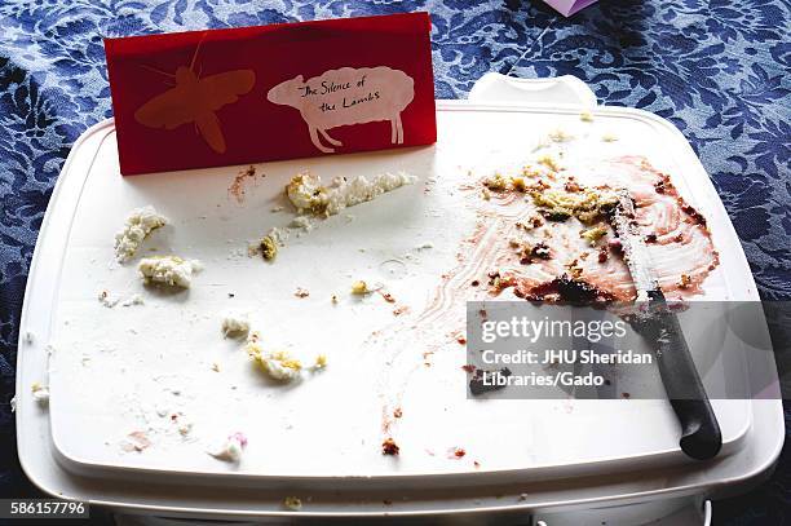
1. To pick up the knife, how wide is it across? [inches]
Roughly 0.7 inches.
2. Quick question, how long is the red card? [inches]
It's about 8.4 inches long.
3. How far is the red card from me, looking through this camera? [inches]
Maybe 36.9 inches.
